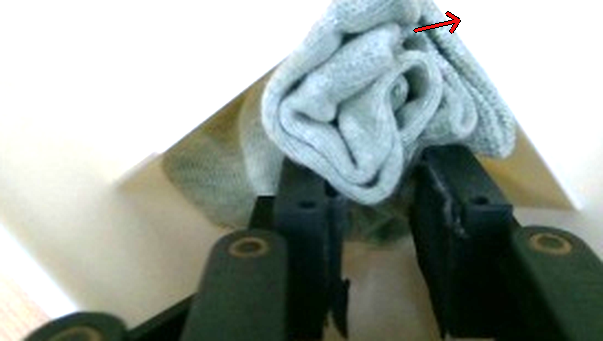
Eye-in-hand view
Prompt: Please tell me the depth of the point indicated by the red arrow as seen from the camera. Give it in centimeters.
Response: About 12.7 cm.

